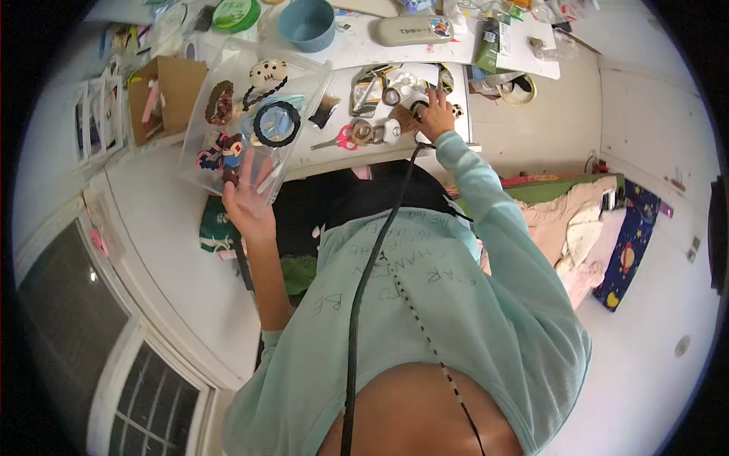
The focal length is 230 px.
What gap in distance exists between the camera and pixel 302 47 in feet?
1.11

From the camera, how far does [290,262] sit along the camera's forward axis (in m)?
0.85

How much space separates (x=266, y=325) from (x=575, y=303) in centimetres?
198.5

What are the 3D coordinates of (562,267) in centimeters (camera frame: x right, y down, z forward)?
(124.2, 21.6, 111.1)

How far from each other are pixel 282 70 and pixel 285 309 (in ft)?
1.18

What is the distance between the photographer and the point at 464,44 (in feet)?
1.17

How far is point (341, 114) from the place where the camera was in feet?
1.59

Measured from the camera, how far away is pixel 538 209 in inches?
35.37

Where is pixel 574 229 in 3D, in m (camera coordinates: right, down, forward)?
(1.184, -0.029, 0.956)

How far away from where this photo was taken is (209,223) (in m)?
0.84

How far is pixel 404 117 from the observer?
0.49 metres

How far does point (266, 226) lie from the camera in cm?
31.8

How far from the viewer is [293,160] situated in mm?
530

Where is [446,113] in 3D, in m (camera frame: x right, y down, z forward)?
(0.156, -0.246, 0.411)
